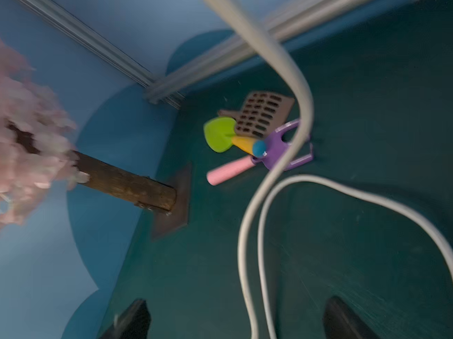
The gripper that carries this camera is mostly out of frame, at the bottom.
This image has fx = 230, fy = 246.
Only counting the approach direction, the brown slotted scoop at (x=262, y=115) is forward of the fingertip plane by 13.7 in.
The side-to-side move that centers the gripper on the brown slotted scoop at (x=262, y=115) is 1.9 in right.
